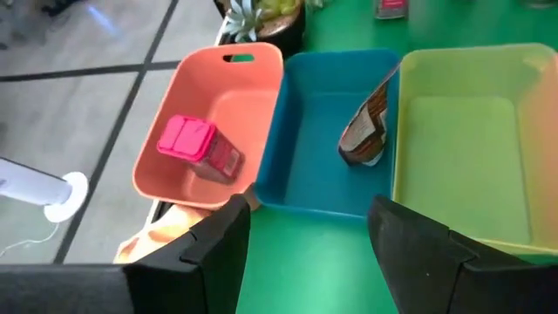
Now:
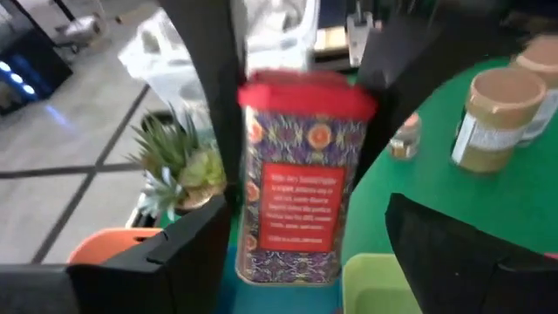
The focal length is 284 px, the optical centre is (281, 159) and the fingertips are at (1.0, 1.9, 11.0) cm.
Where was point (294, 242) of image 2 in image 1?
out of view
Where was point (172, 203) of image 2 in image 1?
[252, 28]
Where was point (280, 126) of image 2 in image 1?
out of view
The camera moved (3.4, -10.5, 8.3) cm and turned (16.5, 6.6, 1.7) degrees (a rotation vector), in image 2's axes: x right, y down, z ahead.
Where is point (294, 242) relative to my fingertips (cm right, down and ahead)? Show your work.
Same point in image 1: out of view, so can't triangulate
Depth by eye ~ 11.0 cm
Right of the camera = (x - centre x) * depth / focal length = (294 - 281) * 11.0 / 284 = 0.5 cm
Down from the camera = (y - centre y) * depth / focal length = (242 - 159) * 11.0 / 284 = 3.2 cm
Offset = (right, down, depth) - fingertips = (0.5, 3.2, 11.0) - (1.0, 1.9, 11.0) = (-0.5, 1.3, 0.0) cm
Would closing now pinch that exact spot? maybe
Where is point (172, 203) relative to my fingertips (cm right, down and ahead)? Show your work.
Same point in image 1: (252, 28)
Lens distortion: small
With the camera's turn undone = (252, 28) rotated by (-16.5, -6.6, -1.7) degrees = (220, 118)
Shift in y = 118 - 203 = -85 px
Pixels from centre = 118 - 159 = -41 px
Depth = (focal length * move down - pixels from centre * move ahead) / shift = (284 * (-10.5) - (-41) * 8.3) / (-85) = (-2982 - (-340.3)) / (-85) = -2641.7 / (-85) = 31.1 cm
Right of the camera ~ -12.1 cm
Down from the camera ~ 4.9 cm
Offset = (right, down, depth) - fingertips = (-12.1, 4.9, 31.1) - (1.0, 1.9, 11.0) = (-13.1, 3.0, 20.1) cm
Would closing now pinch that exact spot? no
